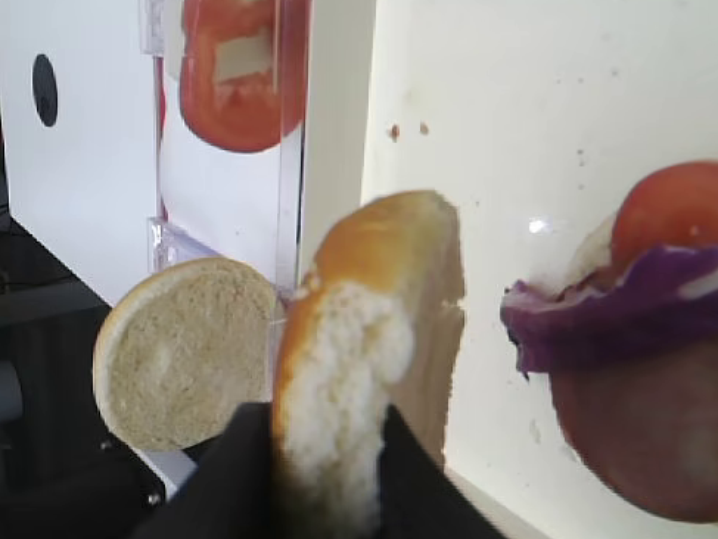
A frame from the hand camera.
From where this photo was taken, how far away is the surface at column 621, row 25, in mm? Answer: About 198 mm from the camera.
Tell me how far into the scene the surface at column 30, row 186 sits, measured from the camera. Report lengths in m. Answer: The surface at column 30, row 186 sits about 0.648 m away.
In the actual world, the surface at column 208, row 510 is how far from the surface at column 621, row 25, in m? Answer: About 0.172 m.
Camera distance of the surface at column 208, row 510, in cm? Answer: I'd estimate 8.4 cm.
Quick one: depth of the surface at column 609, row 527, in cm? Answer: It's about 23.1 cm away.
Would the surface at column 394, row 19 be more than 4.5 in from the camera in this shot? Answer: yes
